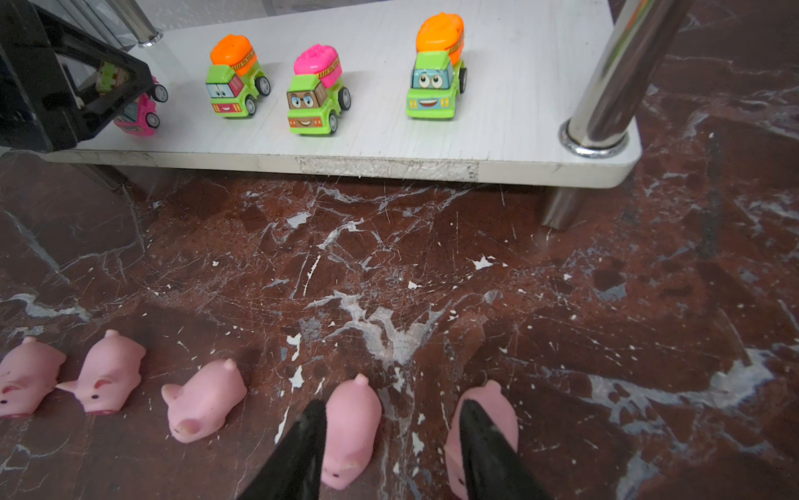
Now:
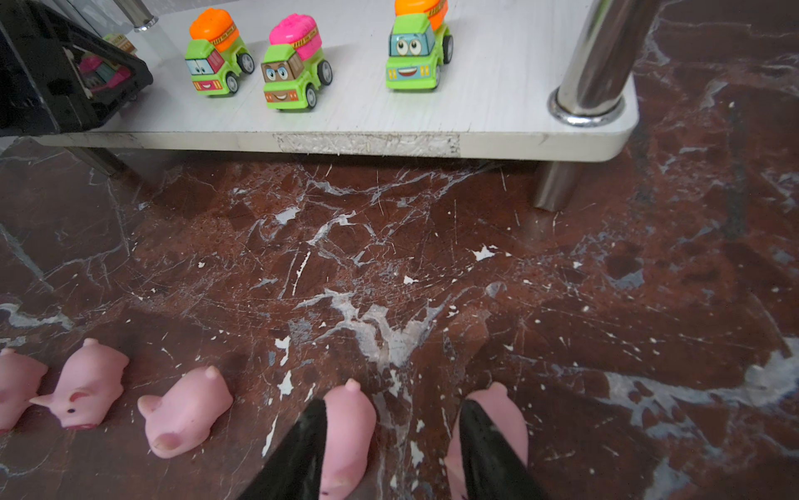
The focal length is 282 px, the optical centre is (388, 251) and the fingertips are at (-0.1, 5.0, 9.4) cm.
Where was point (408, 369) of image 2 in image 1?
[411, 367]
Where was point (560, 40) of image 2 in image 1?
[567, 73]
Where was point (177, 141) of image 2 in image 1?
[196, 161]
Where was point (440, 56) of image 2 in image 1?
[457, 88]
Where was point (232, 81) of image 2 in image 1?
[250, 103]
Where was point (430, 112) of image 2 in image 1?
[450, 140]
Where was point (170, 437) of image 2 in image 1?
[192, 423]
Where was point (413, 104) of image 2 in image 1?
[432, 131]
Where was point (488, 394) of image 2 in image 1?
[484, 391]
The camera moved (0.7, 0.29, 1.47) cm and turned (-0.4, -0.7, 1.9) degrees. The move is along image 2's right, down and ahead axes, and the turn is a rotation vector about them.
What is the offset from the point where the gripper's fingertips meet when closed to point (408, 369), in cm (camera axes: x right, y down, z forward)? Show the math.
Same point in image 1: (411, 367)
Lens distortion: small
With the camera's turn undone = (411, 367) rotated by (0.4, 0.7, -1.9) degrees = (418, 364)
Disparity in x = 418 − 408 = 10 px
Pixels from centre = 418 − 388 = 30 px
Depth = (focal length × move right − pixels from centre × move ahead) ÷ disparity = (282 × 0.7 − 30 × 1.47) ÷ 10 = (197.4 − 44.1) ÷ 10 = 153.3 ÷ 10 = 15.3 cm
Right of the camera ≈ 1.1 cm
Down from the camera ≈ 6.0 cm
Offset = (right, down, depth) − fingertips = (1.1, 6.0, 15.3) − (-0.1, 5.0, 9.4) = (1.2, 1.0, 5.9) cm
Would the fingertips close on that exact spot? no
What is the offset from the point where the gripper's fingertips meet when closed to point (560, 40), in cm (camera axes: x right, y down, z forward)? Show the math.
Same point in image 1: (567, 73)
Lens distortion: small
With the camera's turn undone = (567, 73) rotated by (0.4, 0.7, -1.9) degrees = (567, 63)
Disparity in y = 63 − 40 = 23 px
Pixels from centre = 63 − 251 = -188 px
Depth = (focal length × move down − pixels from centre × move ahead) ÷ disparity = (282 × 0.29 − (-188) × 1.47) ÷ 23 = (81.78 − (-276.36)) ÷ 23 = 358.14 ÷ 23 = 15.6 cm
Right of the camera ≈ 9.5 cm
Down from the camera ≈ -11.0 cm
Offset = (right, down, depth) − fingertips = (9.5, -11.0, 15.6) − (-0.1, 5.0, 9.4) = (9.6, -16.0, 6.2) cm
Would the fingertips close on that exact spot? no
